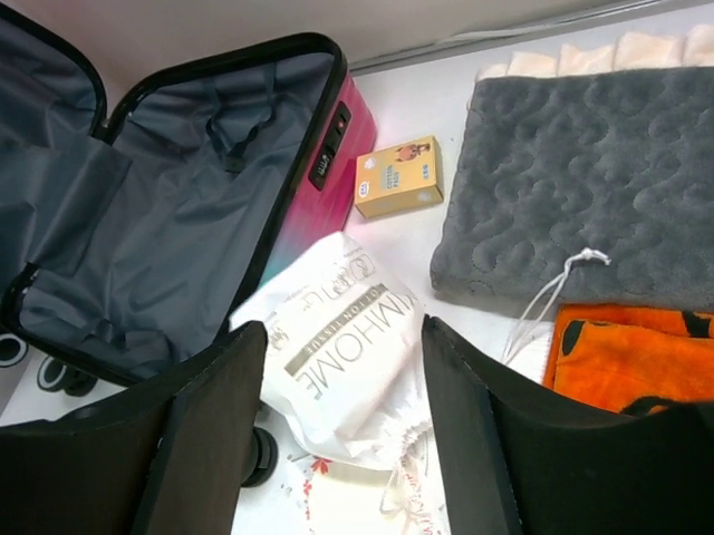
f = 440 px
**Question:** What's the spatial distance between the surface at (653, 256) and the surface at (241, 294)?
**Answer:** approximately 307 millimetres

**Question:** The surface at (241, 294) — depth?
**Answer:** approximately 368 millimetres

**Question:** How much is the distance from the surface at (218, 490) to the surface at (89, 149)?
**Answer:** approximately 678 millimetres

